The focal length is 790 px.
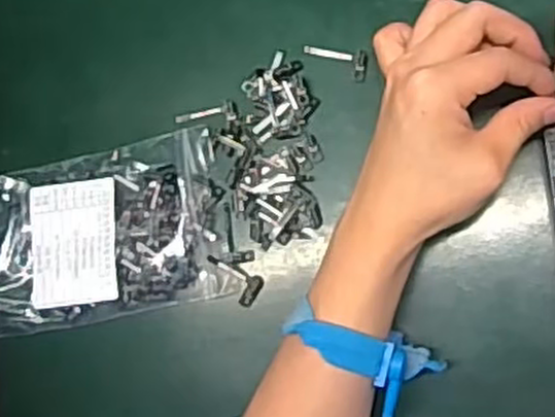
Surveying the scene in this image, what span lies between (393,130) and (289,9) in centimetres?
13.0

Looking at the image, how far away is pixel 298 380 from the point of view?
1.313ft

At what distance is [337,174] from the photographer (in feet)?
1.494

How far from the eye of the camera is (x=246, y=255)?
46.1 centimetres

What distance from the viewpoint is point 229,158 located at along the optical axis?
1.532ft

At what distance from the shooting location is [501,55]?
14.47 inches

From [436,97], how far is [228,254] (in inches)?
6.35

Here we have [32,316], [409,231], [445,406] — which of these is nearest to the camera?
[409,231]

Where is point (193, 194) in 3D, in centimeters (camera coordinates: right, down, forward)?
(-4.7, -0.9, 46.3)

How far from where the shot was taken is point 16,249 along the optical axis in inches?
19.08

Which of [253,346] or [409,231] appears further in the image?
[253,346]

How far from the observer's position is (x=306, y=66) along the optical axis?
1.509 feet

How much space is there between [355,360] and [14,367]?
21.9 centimetres

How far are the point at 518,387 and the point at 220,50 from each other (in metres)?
0.257

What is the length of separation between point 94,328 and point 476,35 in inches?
10.90

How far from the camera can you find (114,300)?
1.540 feet

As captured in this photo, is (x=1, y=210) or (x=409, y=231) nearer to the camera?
(x=409, y=231)

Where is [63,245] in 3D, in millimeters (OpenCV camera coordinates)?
(-120, 21, 478)

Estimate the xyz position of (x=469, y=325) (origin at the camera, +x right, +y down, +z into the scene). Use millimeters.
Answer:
(105, 65, 428)

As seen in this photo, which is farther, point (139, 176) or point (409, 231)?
point (139, 176)

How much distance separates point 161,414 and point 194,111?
176 mm

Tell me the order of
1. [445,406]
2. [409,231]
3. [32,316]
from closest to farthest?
[409,231] < [445,406] < [32,316]

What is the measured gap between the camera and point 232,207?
0.464 metres
